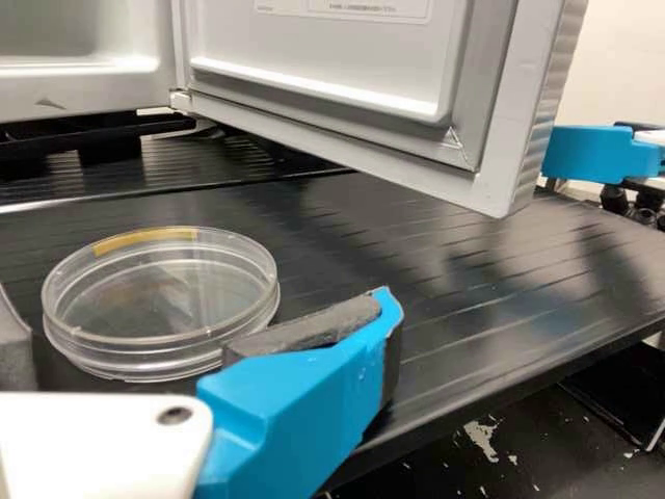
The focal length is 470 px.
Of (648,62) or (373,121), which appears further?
(648,62)

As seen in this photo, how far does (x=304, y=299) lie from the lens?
232mm

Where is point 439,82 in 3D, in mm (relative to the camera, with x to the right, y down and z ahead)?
(56, -83, 239)

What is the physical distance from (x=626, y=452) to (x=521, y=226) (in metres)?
0.192

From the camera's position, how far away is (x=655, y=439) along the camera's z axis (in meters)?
0.357

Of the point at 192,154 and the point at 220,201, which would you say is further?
the point at 192,154

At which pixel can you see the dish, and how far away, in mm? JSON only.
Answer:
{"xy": [161, 295], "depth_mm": 218}

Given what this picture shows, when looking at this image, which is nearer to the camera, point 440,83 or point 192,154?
point 440,83

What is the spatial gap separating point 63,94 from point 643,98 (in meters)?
0.769

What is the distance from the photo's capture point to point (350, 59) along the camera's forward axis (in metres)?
0.279

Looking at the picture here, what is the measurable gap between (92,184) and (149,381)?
237 mm

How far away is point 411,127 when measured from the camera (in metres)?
0.258

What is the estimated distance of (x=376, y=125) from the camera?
27.6 centimetres

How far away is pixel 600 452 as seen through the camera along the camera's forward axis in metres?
0.354

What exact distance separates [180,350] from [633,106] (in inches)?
31.37

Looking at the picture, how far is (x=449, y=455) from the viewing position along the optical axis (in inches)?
13.49

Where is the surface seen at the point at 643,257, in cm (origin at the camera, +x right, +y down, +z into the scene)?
(20.3, 0.8, 30.3)

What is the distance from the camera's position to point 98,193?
0.342 m
